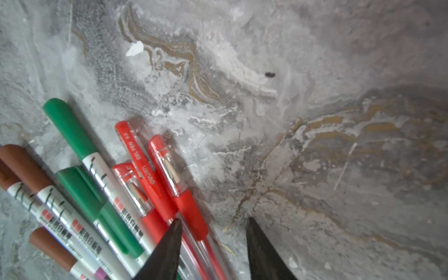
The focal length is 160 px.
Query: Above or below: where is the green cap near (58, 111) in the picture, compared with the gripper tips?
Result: Above
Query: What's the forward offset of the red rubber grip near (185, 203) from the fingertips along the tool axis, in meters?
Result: Roughly 0.007 meters
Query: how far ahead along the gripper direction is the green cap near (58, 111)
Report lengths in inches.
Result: Roughly 1.4 inches
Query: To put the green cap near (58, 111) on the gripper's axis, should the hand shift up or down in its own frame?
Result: Up
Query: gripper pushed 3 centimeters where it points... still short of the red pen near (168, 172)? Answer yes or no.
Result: No
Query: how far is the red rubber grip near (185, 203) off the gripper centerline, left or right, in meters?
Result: Left by 0.019 meters
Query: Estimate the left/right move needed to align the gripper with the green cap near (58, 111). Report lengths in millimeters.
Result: Left by 105 millimeters
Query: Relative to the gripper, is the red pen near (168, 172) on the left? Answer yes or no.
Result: Yes
